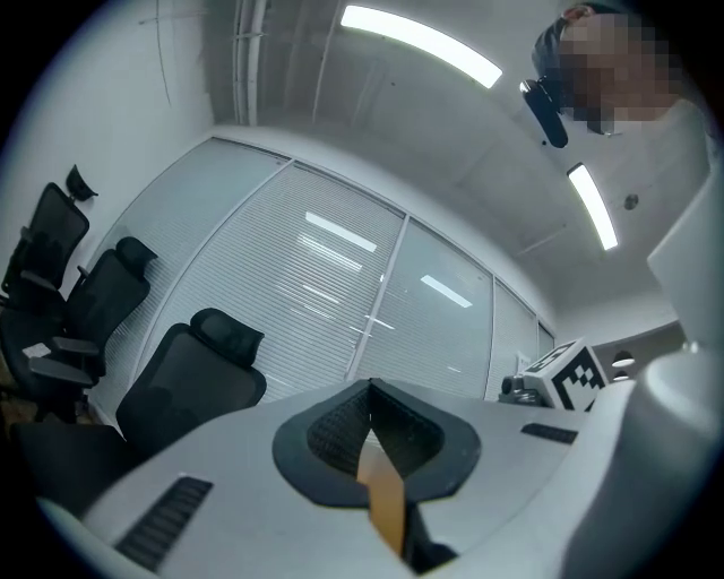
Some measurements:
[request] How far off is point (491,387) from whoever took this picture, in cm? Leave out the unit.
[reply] 106.9
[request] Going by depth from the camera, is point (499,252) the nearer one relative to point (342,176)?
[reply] no
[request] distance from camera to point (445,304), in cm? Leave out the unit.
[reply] 115.3
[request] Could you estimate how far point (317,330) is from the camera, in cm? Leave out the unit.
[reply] 83.6
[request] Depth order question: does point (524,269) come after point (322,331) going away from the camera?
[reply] yes
